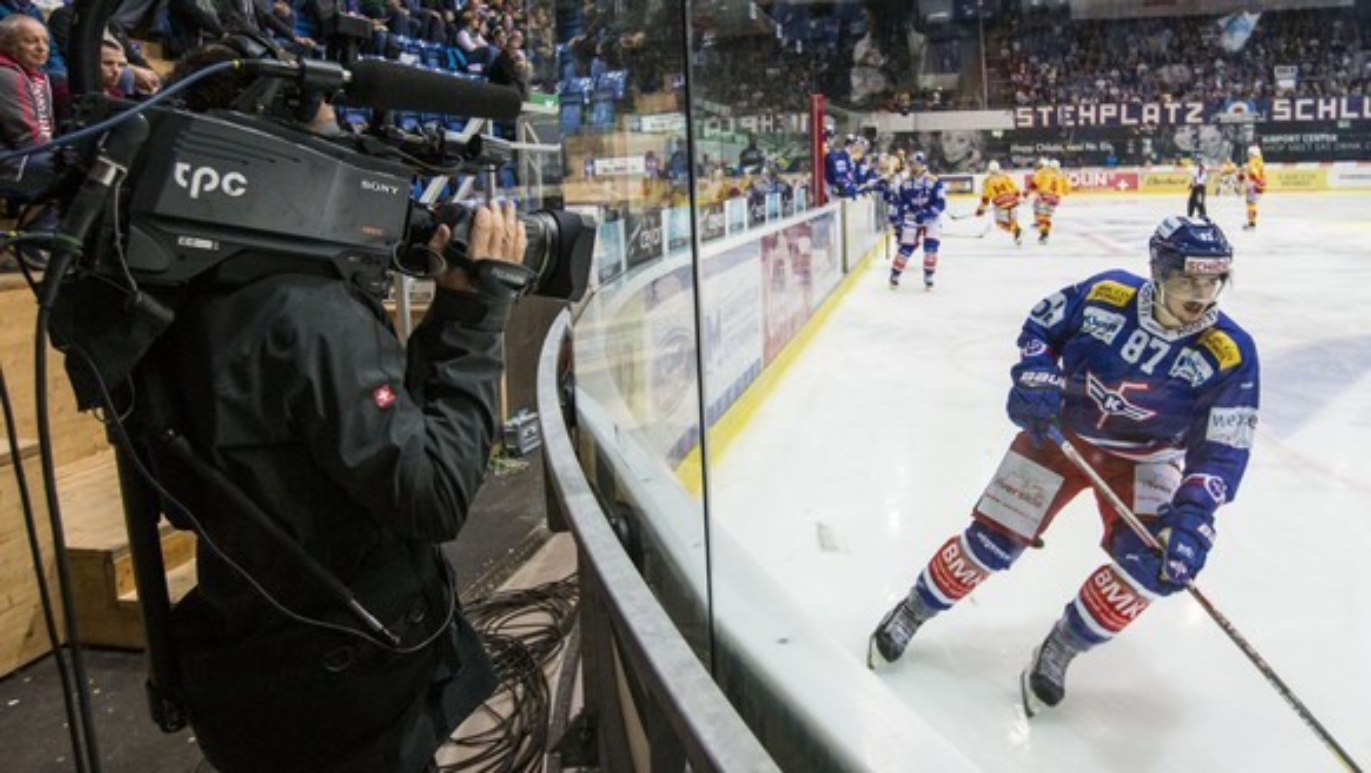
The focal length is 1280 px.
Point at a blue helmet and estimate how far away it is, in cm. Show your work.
Pixel: (1188, 248)
Opposite edges: (1148, 243), (1230, 253)
Size in pixels = √((1230 − 1148)² + (253 − 243)²) = 83 px
Real size ≈ 26.5 cm
Distance from the camera = focal length × real size ÷ size in pixels = 1280 × 26.5 ÷ 83 = 408.7 cm
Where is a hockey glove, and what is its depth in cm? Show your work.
Pixel: (1183, 540)
Opposite edges: (1179, 585), (1186, 503)
Size in pixels = √((1186 − 1179)² + (585 − 503)²) = 82 px
Real size ≈ 26.2 cm
Distance from the camera = focal length × real size ÷ size in pixels = 1280 × 26.2 ÷ 82 = 409.0 cm
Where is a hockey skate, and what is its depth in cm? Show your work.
Pixel: (1049, 672)
Opposite edges: (1030, 715), (1063, 628)
Size in pixels = √((1063 − 1030)² + (715 − 628)²) = 93 px
Real size ≈ 30.5 cm
Distance from the camera = focal length × real size ÷ size in pixels = 1280 × 30.5 ÷ 93 = 419.8 cm
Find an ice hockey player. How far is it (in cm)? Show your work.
Pixel: (1127, 425)
Opposite edges: (1023, 694), (1221, 232)
Size in pixels = √((1221 − 1023)² + (694 − 232)²) = 503 px
Real size ≈ 167.4 cm
Distance from the camera = focal length × real size ÷ size in pixels = 1280 × 167.4 ÷ 503 = 426.0 cm
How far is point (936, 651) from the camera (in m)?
4.642
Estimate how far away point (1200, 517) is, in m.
4.068
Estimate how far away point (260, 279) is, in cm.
247.0
